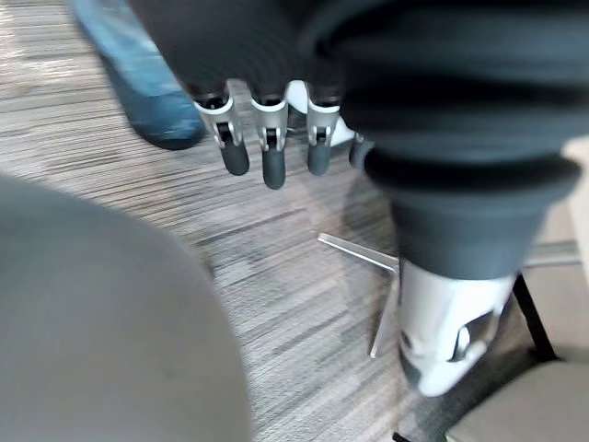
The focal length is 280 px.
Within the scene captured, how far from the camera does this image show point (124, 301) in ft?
0.440

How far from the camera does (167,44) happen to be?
67mm

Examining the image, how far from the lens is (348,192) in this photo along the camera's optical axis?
30.48 inches

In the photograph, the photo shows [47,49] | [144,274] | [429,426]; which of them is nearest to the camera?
[144,274]

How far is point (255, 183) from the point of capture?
0.658 m

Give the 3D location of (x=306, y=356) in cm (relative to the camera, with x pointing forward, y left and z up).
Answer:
(62.7, -0.4, -28.8)

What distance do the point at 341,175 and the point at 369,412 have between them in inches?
23.68

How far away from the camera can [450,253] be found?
0.054 m

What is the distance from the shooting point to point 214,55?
0.067 m

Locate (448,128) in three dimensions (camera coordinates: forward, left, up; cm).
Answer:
(4.4, -2.3, 1.6)

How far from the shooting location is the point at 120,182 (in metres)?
0.534

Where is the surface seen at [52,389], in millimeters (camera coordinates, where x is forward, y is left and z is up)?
(105, 97, -62)

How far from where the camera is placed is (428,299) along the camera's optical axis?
0.062m

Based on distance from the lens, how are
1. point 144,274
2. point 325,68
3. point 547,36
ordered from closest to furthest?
point 547,36 < point 325,68 < point 144,274

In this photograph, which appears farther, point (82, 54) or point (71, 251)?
point (82, 54)

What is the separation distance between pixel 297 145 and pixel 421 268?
0.711m

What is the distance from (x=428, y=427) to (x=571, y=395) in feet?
1.072

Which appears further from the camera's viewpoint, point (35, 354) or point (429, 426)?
point (429, 426)

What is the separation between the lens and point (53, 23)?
0.535 meters

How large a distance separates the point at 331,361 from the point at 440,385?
2.068 feet

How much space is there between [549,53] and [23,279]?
0.586 feet

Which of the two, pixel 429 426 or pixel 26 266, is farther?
pixel 429 426

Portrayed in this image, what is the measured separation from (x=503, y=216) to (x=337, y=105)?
0.094m
